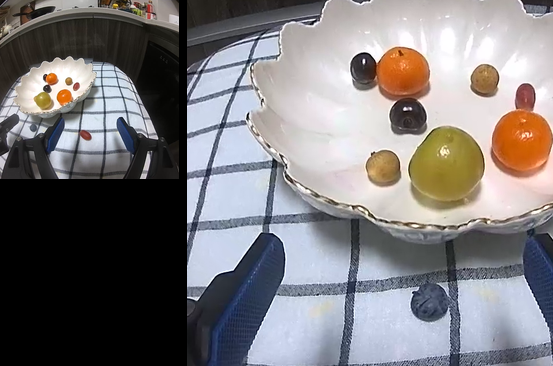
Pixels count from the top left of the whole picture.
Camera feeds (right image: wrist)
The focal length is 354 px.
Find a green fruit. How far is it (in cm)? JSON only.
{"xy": [445, 163], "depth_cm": 20.9}
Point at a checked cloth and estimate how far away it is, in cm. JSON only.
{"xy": [305, 332], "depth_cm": 18.0}
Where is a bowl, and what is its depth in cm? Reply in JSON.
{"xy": [315, 74], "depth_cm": 30.4}
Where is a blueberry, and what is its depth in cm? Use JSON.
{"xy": [429, 302], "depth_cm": 18.0}
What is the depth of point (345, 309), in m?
0.19
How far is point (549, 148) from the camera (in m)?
0.24
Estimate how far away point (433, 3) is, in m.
0.35
